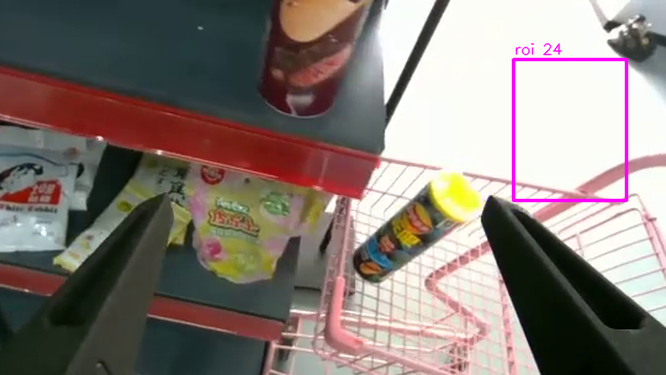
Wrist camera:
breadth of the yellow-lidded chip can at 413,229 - 2.5 inches
